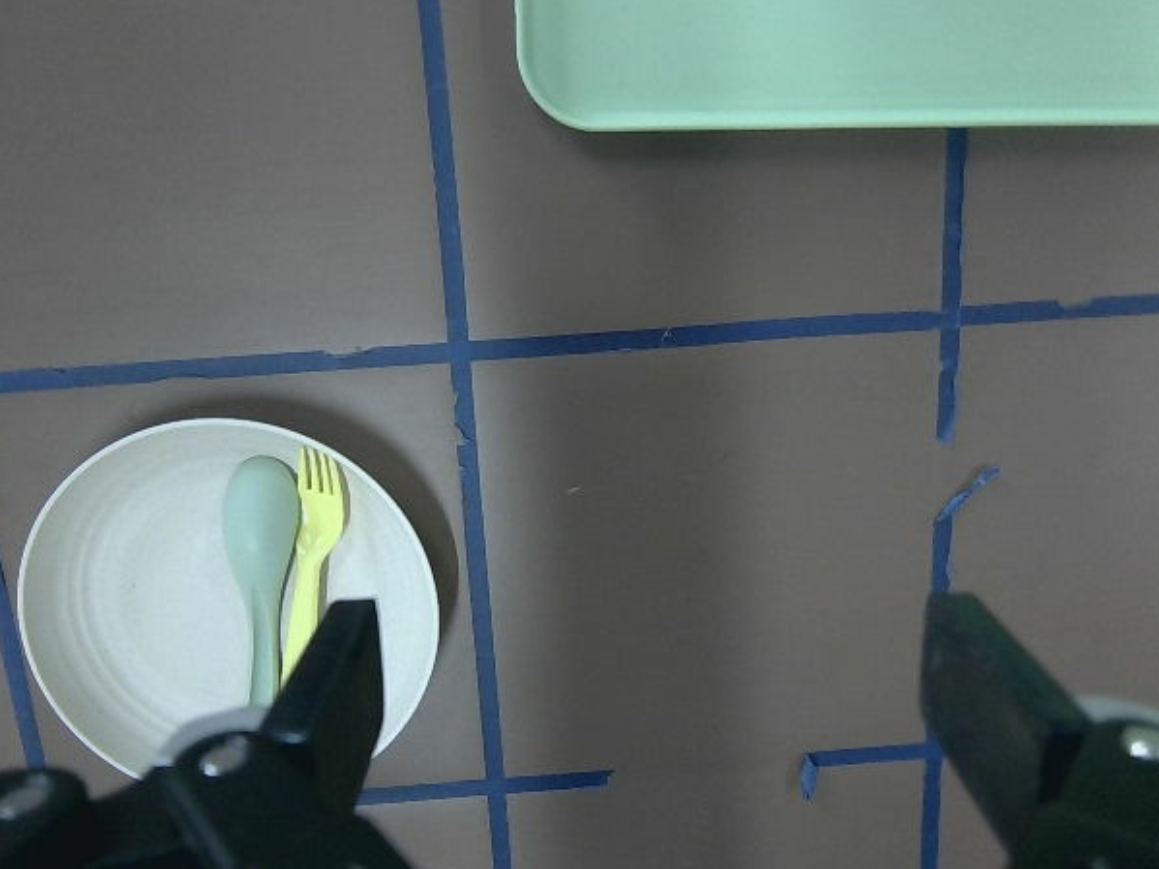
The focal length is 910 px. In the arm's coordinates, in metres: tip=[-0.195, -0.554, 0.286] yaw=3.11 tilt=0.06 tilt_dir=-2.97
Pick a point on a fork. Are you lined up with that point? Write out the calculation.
Fork: pixel (322, 482)
Where the gripper would land: (584, 369)
Gap right in the picture ≈ -0.127 m
Gap up in the picture ≈ -0.051 m
Picture right, in the arm's axes = (cos(yaw), sin(yaw)) = (cos(3.11), sin(3.11)) = (-1.000, 0.032)
Picture up, in the arm's axes = (-sin(yaw), cos(yaw)) = (-0.032, -1.000)
Move = gap right · picture right + gap up · picture up = -0.127 · (-1.000, 0.032) + (-0.051) · (-0.032, -1.000) = (0.129, 0.047) m
Goal = tip + move = (-0.195, -0.554) + (0.129, 0.047) = (-0.066, -0.507) m
Length of the move = √(0.129² + 0.047²) = 0.137 m
Lined up (within 0.02 m)? 0.137 ≥ 0.02, so no
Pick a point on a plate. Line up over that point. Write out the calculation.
Plate: pixel (132, 616)
Where the gripper would land: (584, 369)
Gap right in the picture ≈ -0.231 m
Gap up in the picture ≈ -0.121 m
Picture right, in the arm's axes = (cos(yaw), sin(yaw)) = (cos(3.11), sin(3.11)) = (-1.000, 0.032)
Picture up, in the arm's axes = (-sin(yaw), cos(yaw)) = (-0.032, -1.000)
Move = gap right · picture right + gap up · picture up = -0.231 · (-1.000, 0.032) + (-0.121) · (-0.032, -1.000) = (0.235, 0.114) m
Goal = tip + move = (-0.195, -0.554) + (0.235, 0.114) = (0.040, -0.440) m
Length of the move = √(0.235² + 0.114²) = 0.261 m
Lined up to begin with (within 0.02 m)? 0.261 ≥ 0.02, so no
